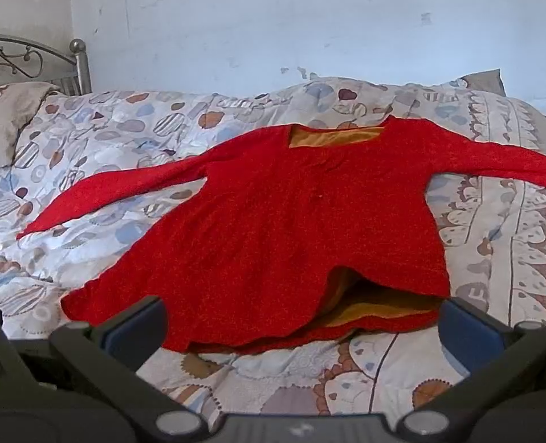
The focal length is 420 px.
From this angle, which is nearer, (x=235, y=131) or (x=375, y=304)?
(x=375, y=304)

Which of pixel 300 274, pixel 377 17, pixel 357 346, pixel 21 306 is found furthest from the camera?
pixel 377 17

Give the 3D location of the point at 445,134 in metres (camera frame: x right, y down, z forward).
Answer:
(0.306, -0.153, 0.695)

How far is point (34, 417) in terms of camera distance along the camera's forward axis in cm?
5.2

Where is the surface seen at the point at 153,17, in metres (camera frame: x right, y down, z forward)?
(-0.588, -0.963, 1.794)

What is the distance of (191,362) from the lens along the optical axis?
326 mm

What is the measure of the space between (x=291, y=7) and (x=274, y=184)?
1310 mm

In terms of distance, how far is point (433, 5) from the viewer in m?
1.414

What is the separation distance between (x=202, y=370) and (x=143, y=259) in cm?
19.4

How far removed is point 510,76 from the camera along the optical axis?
1415 mm

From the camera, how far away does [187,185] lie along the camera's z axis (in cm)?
72.0

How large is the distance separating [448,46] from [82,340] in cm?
171.4

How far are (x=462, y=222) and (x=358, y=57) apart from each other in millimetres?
1338

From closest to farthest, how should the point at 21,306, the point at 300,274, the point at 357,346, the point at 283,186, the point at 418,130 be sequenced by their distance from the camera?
the point at 357,346 → the point at 300,274 → the point at 21,306 → the point at 283,186 → the point at 418,130

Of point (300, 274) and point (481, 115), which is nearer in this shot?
point (300, 274)

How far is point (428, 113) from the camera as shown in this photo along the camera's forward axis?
809 mm

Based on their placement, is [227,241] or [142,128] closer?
[227,241]

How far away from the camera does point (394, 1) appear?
1.459 meters

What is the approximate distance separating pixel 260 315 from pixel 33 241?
0.468 metres

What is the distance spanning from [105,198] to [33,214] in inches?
10.13

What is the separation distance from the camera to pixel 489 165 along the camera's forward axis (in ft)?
1.870

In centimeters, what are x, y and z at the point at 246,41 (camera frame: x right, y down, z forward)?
(-12.3, -77.5, 170.8)

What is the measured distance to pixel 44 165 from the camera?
916 millimetres
